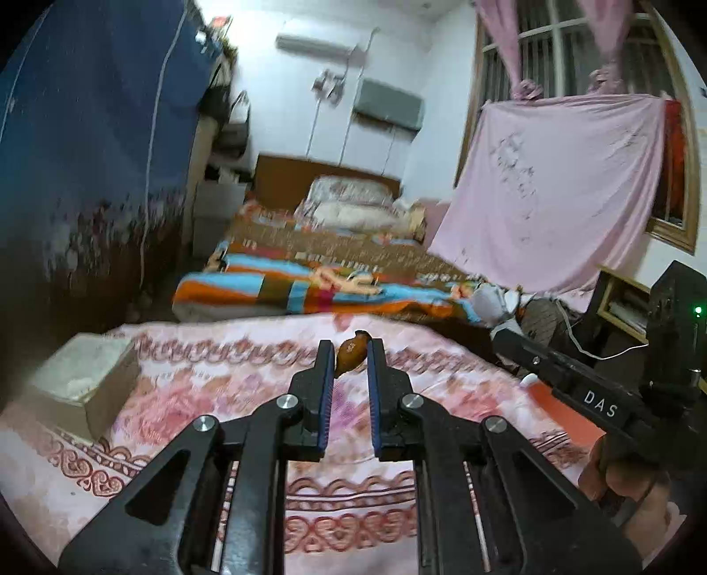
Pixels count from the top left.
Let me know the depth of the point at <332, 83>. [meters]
2.172 m.

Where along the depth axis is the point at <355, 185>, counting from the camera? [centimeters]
219.3 cm.

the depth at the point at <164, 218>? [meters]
1.162 m.

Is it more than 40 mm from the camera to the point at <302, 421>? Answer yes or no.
Yes.

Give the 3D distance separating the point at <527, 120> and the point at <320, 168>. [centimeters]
182.8 cm.

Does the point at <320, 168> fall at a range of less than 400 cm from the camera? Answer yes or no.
Yes.

